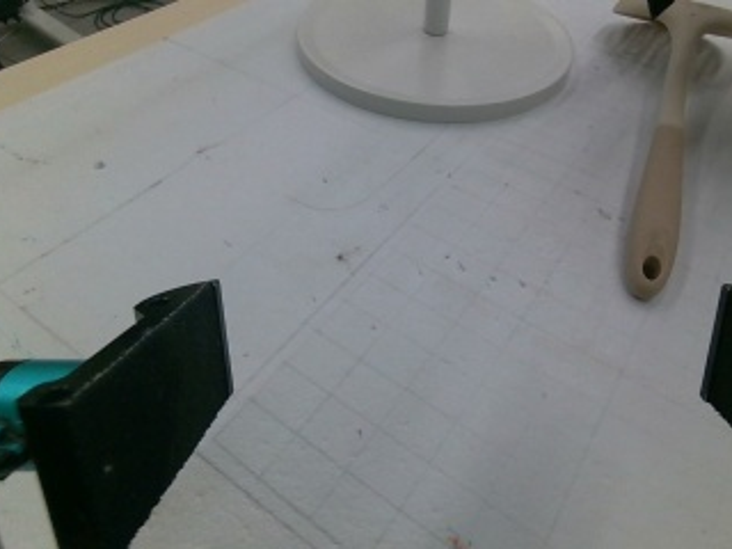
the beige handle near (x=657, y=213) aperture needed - 2.3 cm
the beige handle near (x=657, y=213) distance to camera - 25.5 cm
